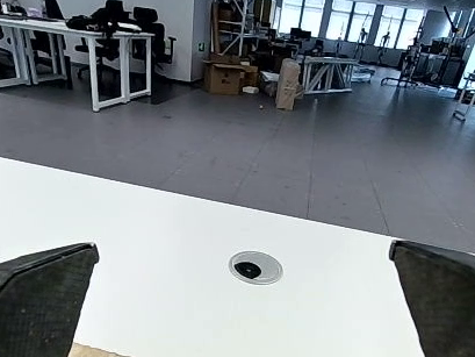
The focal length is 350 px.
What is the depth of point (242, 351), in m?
0.276
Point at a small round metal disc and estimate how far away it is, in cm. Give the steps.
Location: (253, 266)
Edge pixels: (230, 268), (281, 268)
Span in the image = 281 - 230 = 51 px
Actual span ≈ 5.5 cm
Depth = focal length * actual span / span in the image = 350 * 5.5 / 51 = 37.7 cm
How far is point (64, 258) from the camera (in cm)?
8.3
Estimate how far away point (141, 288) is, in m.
0.323
